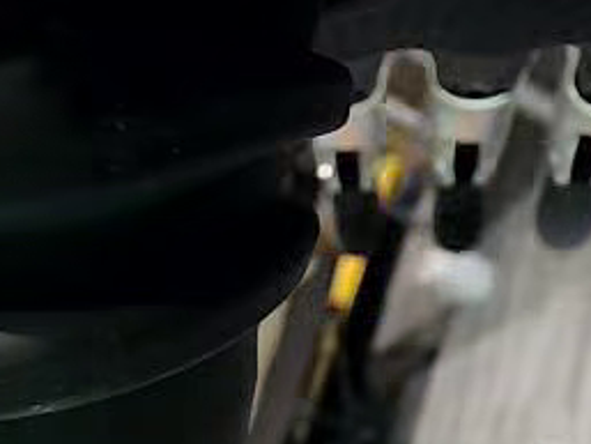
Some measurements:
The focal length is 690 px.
1. Estimate the true distance between pixel 116,192 and pixel 580,194.
(A) 12.1 cm
(B) 6.9 cm
A
2. Pixel 51,134 is how far from pixel 270,106? [cm]
1.9 cm.
3. the depth at pixel 270,106?
(A) 2.1 cm
(B) 1.2 cm
(C) 6.4 cm
(D) 3.7 cm
C
4. how far between pixel 169,403 and pixel 562,44
(A) 6.5 cm
(B) 23.8 cm
(C) 3.4 cm
(D) 12.5 cm
A
5. Pixel 116,192 — depth?
(A) 2.6 cm
(B) 12.5 cm
(C) 5.7 cm
(D) 1.2 cm
C
6. Which one is deeper in the image, pixel 562,44 or pixel 95,419?
(A) pixel 95,419
(B) pixel 562,44
B
7. Could you check if pixel 580,194 is closer to the camera than 9 cm?
(A) No
(B) Yes
A
8. Tell me the distance from the camera to pixel 51,134.
(A) 2.6 cm
(B) 5.5 cm
B
